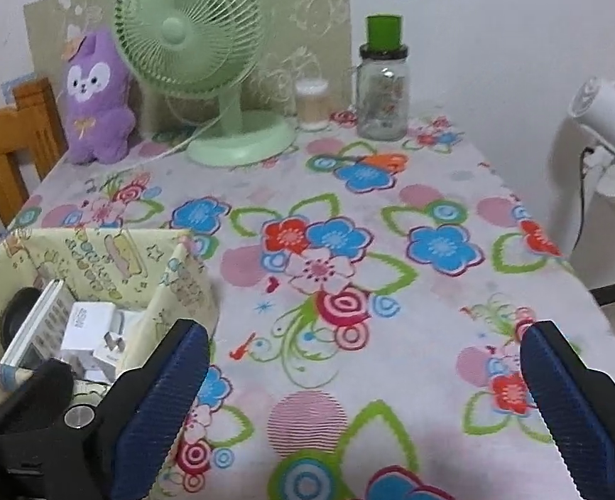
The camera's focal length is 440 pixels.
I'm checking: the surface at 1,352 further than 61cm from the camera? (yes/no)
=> no
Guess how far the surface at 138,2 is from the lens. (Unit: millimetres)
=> 445mm
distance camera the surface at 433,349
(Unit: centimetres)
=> 33.9cm
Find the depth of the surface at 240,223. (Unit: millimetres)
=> 498mm
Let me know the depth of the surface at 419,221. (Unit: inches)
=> 18.7in
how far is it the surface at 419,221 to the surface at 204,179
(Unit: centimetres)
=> 29.9cm
